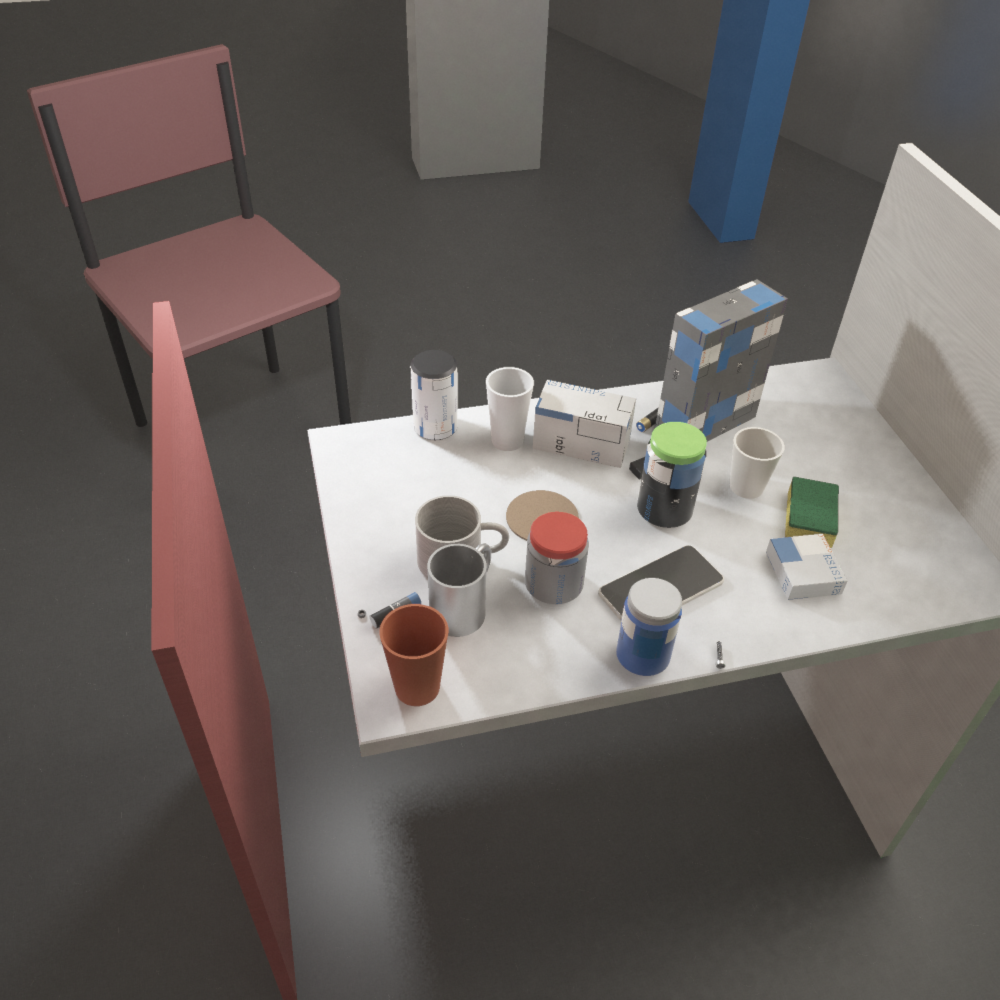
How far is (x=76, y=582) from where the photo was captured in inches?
83.60

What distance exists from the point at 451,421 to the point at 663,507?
0.342 metres

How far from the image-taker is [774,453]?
53.55 inches

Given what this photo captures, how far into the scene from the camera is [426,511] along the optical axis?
125.8cm

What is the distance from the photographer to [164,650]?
885 millimetres

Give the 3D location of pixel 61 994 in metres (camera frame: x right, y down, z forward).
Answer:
(-0.687, 0.775, 1.533)

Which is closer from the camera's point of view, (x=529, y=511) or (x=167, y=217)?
(x=529, y=511)

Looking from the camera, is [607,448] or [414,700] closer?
[414,700]

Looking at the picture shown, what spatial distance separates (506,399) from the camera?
1358mm

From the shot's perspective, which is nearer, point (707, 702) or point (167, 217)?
point (707, 702)

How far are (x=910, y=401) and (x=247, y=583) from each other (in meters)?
1.386

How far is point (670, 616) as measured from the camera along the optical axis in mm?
1086

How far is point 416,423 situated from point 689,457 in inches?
16.48

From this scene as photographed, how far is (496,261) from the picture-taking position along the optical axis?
10.154 feet

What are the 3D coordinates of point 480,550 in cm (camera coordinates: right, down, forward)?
(-2.4, 6.1, 119.0)

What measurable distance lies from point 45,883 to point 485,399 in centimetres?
150.8

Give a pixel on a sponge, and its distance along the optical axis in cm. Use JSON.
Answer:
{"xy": [812, 509], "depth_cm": 132.4}

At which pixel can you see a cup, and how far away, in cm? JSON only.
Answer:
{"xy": [413, 640], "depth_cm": 112.6}

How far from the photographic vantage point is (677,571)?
49.97 inches
